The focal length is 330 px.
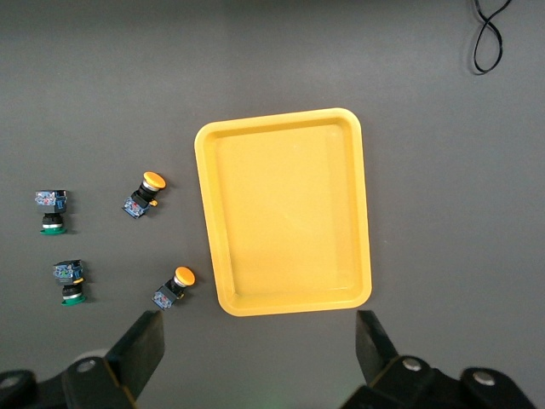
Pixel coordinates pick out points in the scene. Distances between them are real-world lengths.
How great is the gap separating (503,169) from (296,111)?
35.3 centimetres

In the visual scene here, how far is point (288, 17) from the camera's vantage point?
0.51 metres

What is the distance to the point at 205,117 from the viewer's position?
0.55 m

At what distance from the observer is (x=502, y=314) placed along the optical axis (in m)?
0.58

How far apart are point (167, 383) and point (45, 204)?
409mm

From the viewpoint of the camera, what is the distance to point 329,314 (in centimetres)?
60.1

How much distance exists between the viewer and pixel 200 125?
55.2cm

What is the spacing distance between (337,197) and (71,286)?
0.51 metres

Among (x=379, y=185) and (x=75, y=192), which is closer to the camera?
(x=379, y=185)

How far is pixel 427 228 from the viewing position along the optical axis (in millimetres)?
561

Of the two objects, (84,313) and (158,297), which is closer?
(158,297)

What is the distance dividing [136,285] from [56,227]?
0.567 ft

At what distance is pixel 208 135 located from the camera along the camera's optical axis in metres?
0.52

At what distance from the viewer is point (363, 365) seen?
0.450 feet

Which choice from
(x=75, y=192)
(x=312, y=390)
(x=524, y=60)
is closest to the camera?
(x=524, y=60)

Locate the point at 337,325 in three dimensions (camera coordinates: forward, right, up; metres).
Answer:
(0.604, 0.115, -0.219)

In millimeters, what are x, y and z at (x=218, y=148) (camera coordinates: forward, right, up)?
(554, -95, 96)

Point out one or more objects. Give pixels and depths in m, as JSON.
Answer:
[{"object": "yellow tray", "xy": [284, 214], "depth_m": 0.569}]
